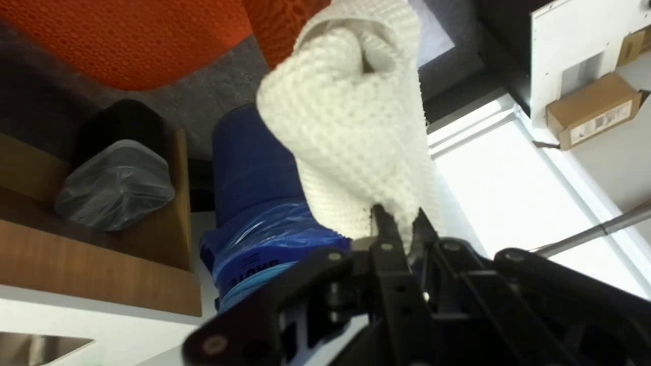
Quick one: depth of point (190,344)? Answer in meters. 0.085 m
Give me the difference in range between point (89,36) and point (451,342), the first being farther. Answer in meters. 0.677 m
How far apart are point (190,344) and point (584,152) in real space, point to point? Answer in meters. 1.941 m
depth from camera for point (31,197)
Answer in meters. 1.459 m
